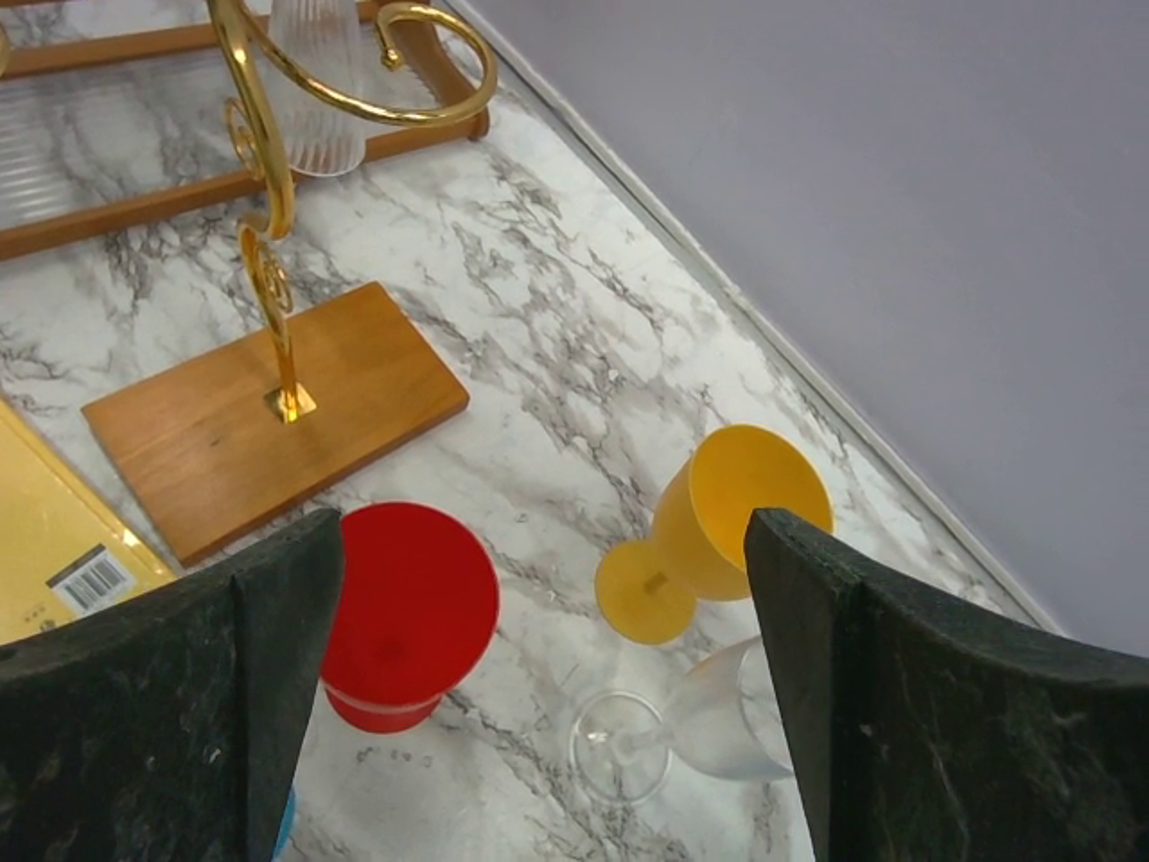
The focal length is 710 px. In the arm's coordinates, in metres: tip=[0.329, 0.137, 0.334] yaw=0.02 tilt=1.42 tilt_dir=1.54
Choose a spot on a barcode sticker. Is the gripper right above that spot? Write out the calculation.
Barcode sticker: pixel (97, 579)
Going straight down, the gripper lands at: (443, 678)
Gap right in the image ≈ -0.180 m
Gap up in the image ≈ 0.074 m
Image right, in the arm's axes = (cos(yaw), sin(yaw)) = (cos(0.02), sin(0.02)) = (1.000, 0.020)
Image up, in the arm's axes = (-sin(yaw), cos(yaw)) = (-0.020, 1.000)
Move = gap right × image right + gap up × image up = -0.180 × (1.000, 0.020) + 0.074 × (-0.020, 1.000) = (-0.181, 0.070) m
Target = tip + move = (0.329, 0.137) + (-0.181, 0.070) = (0.148, 0.207) m
Distance to move = √((-0.181)² + 0.070²) = 0.194 m
Lined up (within 0.02 m)? 0.194 ≥ 0.02, so no
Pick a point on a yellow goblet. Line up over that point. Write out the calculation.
Yellow goblet: pixel (632, 591)
Going straight down, the gripper lands at: (443, 678)
Gap right in the image ≈ 0.144 m
Gap up in the image ≈ 0.095 m
Image right, in the arm's axes = (cos(yaw), sin(yaw)) = (cos(0.02), sin(0.02)) = (1.000, 0.020)
Image up, in the arm's axes = (-sin(yaw), cos(yaw)) = (-0.020, 1.000)
Move = gap right × image right + gap up × image up = 0.144 × (1.000, 0.020) + 0.095 × (-0.020, 1.000) = (0.142, 0.098) m
Target = tip + move = (0.329, 0.137) + (0.142, 0.098) = (0.471, 0.235) m
Distance to move = √(0.142² + 0.098²) = 0.173 m
Lined up before the move (within 0.02 m)? 0.173 ≥ 0.02, so no
